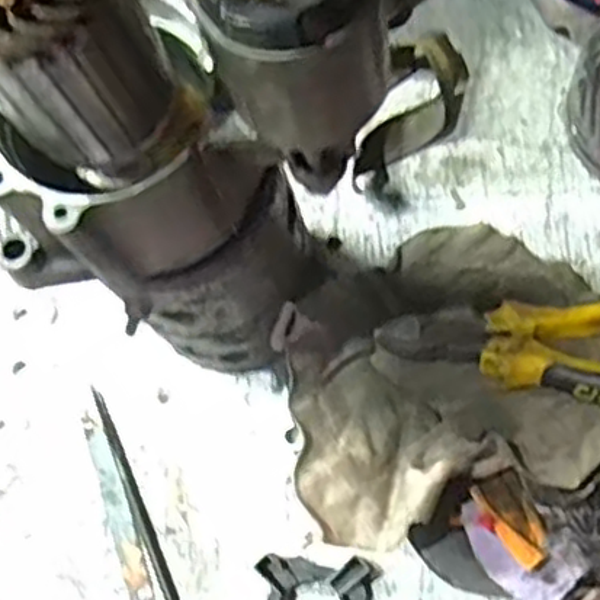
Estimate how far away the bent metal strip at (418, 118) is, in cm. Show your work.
Opposite edges: (436, 32), (379, 198)
True span: about 9.3 cm
Span in pixels = sqrt((436 - 379)^2 + (198 - 32)^2) = 176 px
Focal length: about 870 px
Depth = focal length * true span / span in pixels = 870 * 9.3 / 176 = 46.0 cm
